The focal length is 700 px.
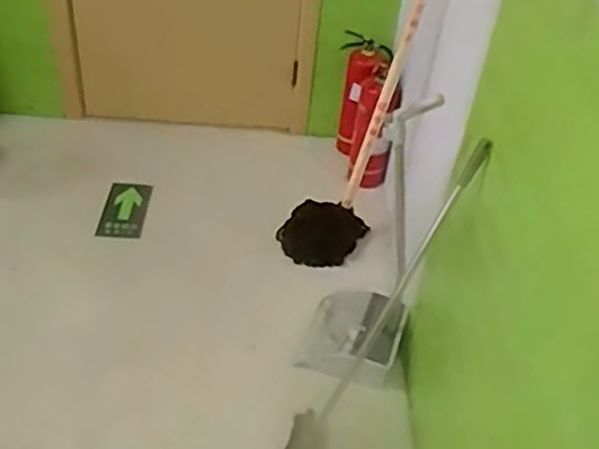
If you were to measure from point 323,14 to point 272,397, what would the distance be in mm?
1385

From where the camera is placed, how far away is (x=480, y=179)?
1452 mm

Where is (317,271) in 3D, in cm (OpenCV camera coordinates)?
(5.9, 15.4, 228.4)

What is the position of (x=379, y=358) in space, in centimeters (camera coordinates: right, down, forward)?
(21.4, 36.0, 188.6)

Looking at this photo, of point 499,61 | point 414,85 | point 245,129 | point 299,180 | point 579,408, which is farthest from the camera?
point 245,129

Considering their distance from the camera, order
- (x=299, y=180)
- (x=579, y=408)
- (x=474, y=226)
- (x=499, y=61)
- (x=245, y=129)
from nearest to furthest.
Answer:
(x=579, y=408)
(x=499, y=61)
(x=474, y=226)
(x=299, y=180)
(x=245, y=129)

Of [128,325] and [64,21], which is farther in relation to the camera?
[64,21]

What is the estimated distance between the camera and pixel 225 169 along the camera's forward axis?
2.508 m

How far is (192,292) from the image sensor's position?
89.61 inches

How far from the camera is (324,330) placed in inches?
80.96

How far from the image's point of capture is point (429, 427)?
5.895ft

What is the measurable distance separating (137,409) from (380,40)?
1571mm

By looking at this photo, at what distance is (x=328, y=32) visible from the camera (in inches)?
100.10

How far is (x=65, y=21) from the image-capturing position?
2.506 meters

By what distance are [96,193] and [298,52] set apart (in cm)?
92.4

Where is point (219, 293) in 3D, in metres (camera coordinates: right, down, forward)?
(-0.262, 0.225, 2.274)

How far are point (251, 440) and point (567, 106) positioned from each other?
4.299ft

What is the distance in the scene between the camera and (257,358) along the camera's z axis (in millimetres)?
2103

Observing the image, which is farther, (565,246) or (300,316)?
(300,316)

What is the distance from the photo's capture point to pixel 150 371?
220.0 centimetres

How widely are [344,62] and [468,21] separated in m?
0.765

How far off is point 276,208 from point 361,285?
411 millimetres

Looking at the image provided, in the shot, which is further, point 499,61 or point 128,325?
point 128,325
